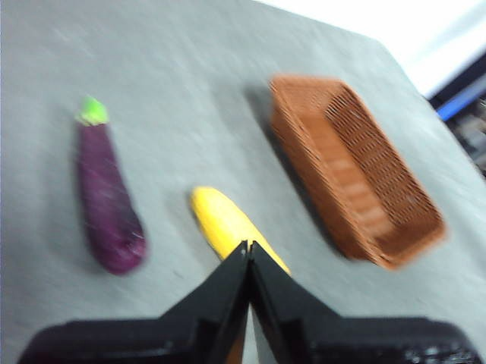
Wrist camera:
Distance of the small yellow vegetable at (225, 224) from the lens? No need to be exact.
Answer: 33 centimeters
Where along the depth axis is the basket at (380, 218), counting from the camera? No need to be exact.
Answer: 51 centimeters
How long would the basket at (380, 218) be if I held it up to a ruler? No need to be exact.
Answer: 28 centimeters
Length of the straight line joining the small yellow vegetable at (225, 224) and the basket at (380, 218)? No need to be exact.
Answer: 28 centimeters
